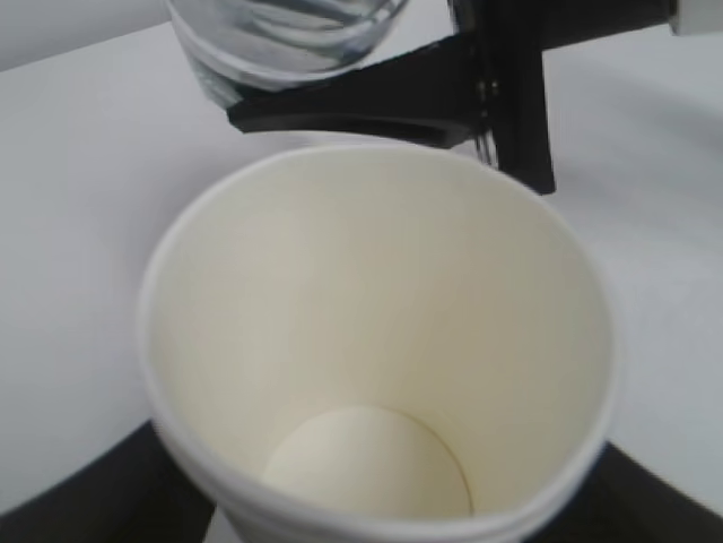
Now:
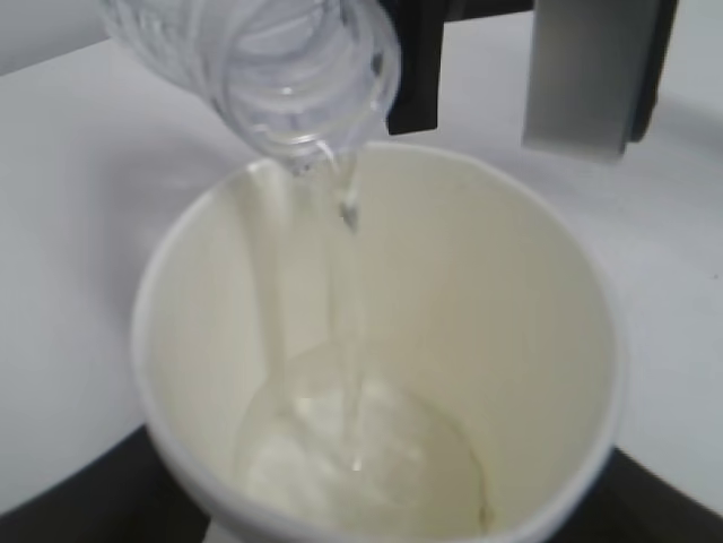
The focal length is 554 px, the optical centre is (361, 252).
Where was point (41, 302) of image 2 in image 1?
[79, 281]
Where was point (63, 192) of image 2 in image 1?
[104, 174]
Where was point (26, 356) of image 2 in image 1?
[63, 334]
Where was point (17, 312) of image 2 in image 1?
[56, 290]
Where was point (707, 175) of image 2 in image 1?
out of view
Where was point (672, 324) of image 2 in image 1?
[713, 342]
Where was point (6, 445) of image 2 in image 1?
[41, 419]
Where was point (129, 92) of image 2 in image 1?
[171, 79]
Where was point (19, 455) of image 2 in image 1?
[53, 430]
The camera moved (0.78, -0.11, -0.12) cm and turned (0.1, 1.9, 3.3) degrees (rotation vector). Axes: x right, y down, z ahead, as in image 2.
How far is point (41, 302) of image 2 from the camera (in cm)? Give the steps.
Match in image 1: (79, 281)
Lens distortion: small
Without the rotation = (79, 281) rotated by (-0.1, -1.9, -3.3) degrees = (58, 299)
Shift in x = 58 - 41 = 17 px
Pixels from centre = 58 - 361 = -303 px
Depth = (focal length × move right - pixels from centre × move ahead) / shift = (554 × 0.78 - (-303) × (-0.12)) / 17 = (432.12 - 36.36) / 17 = 395.76 / 17 = 23.3 cm
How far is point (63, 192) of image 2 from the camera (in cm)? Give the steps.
Match in image 1: (104, 174)
Lens distortion: small
Without the rotation = (104, 174) rotated by (-0.1, -1.9, -3.3) degrees = (77, 189)
Shift in x = 77 - 63 = 14 px
Pixels from centre = 77 - 361 = -284 px
Depth = (focal length × move right - pixels from centre × move ahead) / shift = (554 × 0.78 - (-284) × (-0.12)) / 14 = (432.12 - 34.08) / 14 = 398.04 / 14 = 28.4 cm
